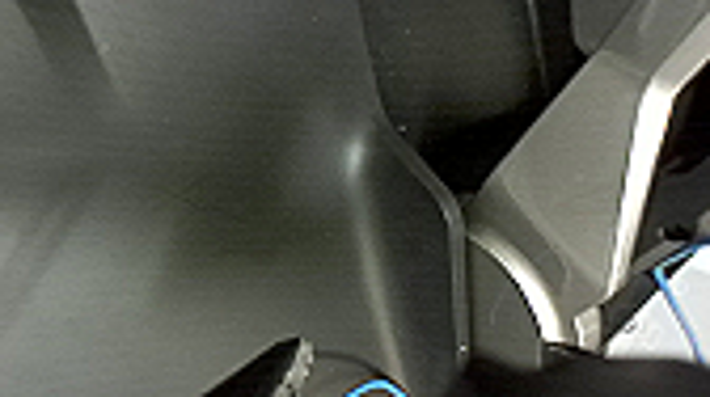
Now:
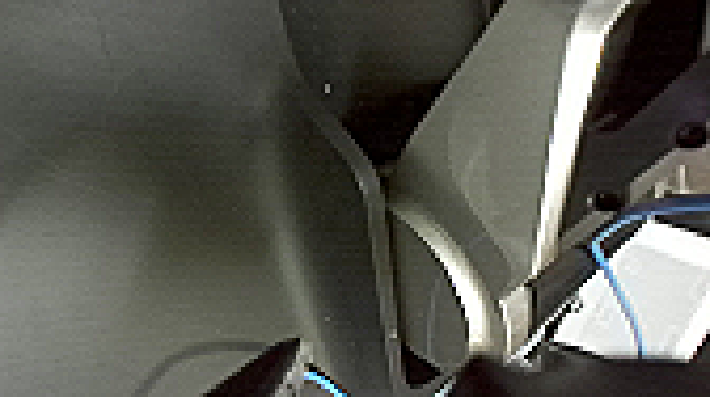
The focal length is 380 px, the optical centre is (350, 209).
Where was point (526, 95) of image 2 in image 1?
[601, 143]
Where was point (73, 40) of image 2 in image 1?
[222, 103]
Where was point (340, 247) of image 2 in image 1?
[421, 268]
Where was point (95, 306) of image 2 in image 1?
[224, 318]
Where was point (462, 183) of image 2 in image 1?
[539, 215]
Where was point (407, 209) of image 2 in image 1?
[485, 235]
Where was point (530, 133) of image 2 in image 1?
[605, 174]
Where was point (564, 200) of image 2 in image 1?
[637, 231]
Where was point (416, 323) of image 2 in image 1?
[487, 338]
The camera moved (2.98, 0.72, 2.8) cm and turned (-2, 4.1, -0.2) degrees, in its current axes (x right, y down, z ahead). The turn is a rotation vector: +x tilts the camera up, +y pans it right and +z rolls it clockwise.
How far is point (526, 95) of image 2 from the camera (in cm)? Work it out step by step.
Match in image 1: (601, 143)
Lens distortion: small
Without the rotation = (601, 143) rotated by (2, -4.1, 0.2) degrees = (565, 133)
Shift in x = 565 − 526 = 39 px
Pixels from centre = 565 − 350 = 215 px
Depth = (focal length × move right − pixels from centre × move ahead) / shift = (380 × 2.98 − 215 × 2.8) / 39 = (1132.4 − 602) / 39 = 530.4 / 39 = 13.6 cm
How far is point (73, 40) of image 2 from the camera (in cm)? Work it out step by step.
Match in image 1: (222, 103)
Lens distortion: small
Without the rotation = (222, 103) rotated by (2, -4.1, 0.2) degrees = (190, 85)
Shift in x = 190 − 73 = 117 px
Pixels from centre = 190 − 350 = -160 px
Depth = (focal length × move right − pixels from centre × move ahead) / shift = (380 × 2.98 − (-160) × 2.8) / 117 = (1132.4 − (-448)) / 117 = 1580.4 / 117 = 13.5 cm
